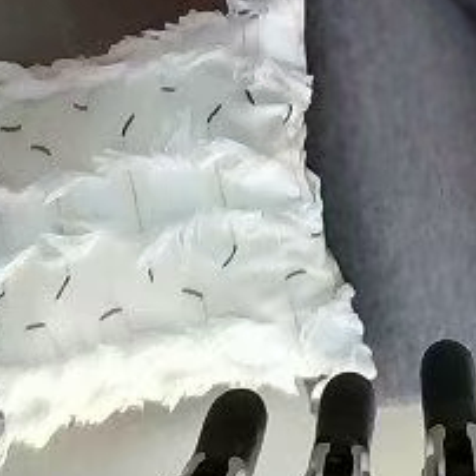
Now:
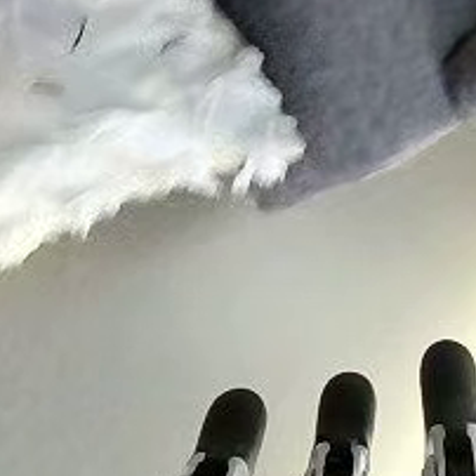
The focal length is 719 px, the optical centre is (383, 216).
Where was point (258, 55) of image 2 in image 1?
[351, 292]
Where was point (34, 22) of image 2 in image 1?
[198, 243]
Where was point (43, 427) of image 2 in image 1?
out of view
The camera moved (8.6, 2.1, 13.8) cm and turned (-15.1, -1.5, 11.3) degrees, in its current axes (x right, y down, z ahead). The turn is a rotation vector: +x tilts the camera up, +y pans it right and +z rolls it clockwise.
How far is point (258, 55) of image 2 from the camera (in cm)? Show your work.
Match in image 1: (351, 292)
Lens distortion: small
Without the rotation = (351, 292) rotated by (15.1, 1.5, -11.3) degrees = (366, 106)
Disparity in x = 366 − 258 = 108 px
Pixels from centre = 366 − 383 = -17 px
Depth = (focal length × move right − pixels from centre × move ahead) / disparity = (719 × 8.6 − (-17) × 13.8) / 108 = (6183.4 − (-234.6)) / 108 = 6418 / 108 = 59.4 cm
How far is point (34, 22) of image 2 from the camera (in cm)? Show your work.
Match in image 1: (198, 243)
Lens distortion: small
Without the rotation = (198, 243) rotated by (15.1, 1.5, -11.3) degrees = (205, 87)
Disparity in x = 205 − 34 = 171 px
Pixels from centre = 205 − 383 = -178 px
Depth = (focal length × move right − pixels from centre × move ahead) / disparity = (719 × 8.6 − (-178) × 13.8) / 171 = (6183.4 − (-2456.4)) / 171 = 8639.8 / 171 = 50.5 cm
